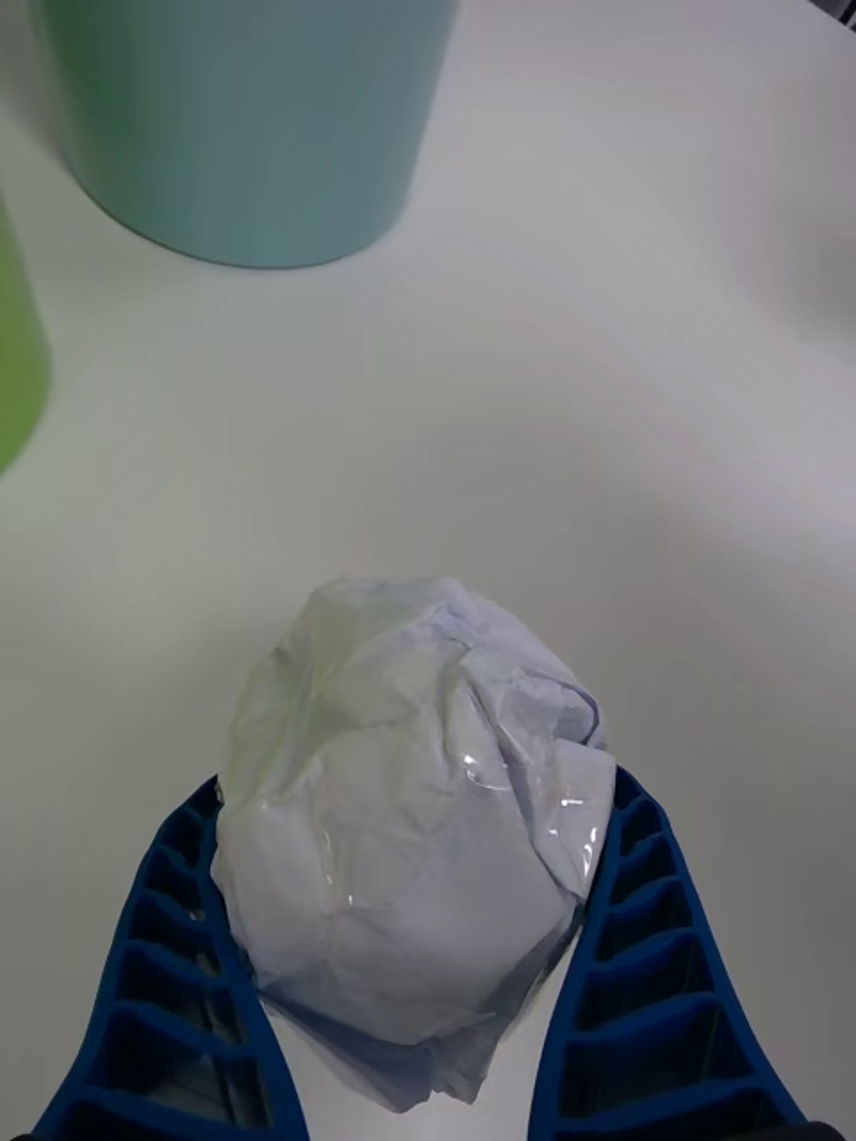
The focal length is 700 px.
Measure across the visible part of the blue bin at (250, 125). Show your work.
True size ≈ 16.3 cm
Edge pixels: (38, 134), (423, 134)
Apparent size = 423 − 38 = 385 px
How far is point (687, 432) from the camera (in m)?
0.305
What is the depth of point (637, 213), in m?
0.366
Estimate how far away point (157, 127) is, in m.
0.236
